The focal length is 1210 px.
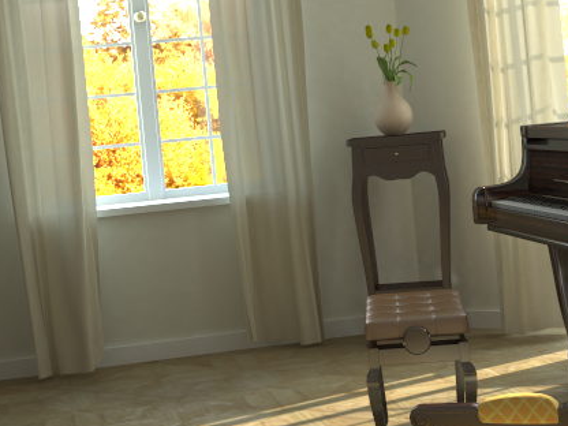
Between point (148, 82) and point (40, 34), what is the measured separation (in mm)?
788

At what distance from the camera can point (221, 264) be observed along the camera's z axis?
679 centimetres

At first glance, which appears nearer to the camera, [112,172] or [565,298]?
[565,298]

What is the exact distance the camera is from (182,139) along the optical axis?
701 centimetres

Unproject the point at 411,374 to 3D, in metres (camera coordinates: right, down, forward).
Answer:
(0.61, 0.77, 5.85)

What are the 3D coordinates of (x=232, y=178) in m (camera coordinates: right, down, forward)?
(-0.28, -0.19, 6.57)

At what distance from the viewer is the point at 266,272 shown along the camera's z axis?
22.0 ft

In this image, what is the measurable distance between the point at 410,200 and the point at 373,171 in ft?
1.83

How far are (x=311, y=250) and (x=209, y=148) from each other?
2.91 feet

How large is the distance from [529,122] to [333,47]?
1207 millimetres

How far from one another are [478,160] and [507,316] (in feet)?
2.85

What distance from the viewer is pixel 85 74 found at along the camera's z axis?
6406 millimetres

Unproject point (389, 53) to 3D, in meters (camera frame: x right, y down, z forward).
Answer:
(0.60, -0.91, 6.87)

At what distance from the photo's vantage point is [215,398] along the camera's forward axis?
5750 mm

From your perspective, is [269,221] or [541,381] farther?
[269,221]

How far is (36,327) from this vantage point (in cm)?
639

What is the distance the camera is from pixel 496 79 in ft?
20.9

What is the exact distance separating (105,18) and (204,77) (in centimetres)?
66

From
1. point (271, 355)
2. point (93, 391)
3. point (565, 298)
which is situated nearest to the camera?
point (565, 298)

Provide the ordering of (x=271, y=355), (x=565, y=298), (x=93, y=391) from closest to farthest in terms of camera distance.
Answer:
(x=565, y=298), (x=93, y=391), (x=271, y=355)

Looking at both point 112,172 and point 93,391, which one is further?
point 112,172

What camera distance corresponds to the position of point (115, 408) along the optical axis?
5.71 m

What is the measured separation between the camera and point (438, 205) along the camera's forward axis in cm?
687
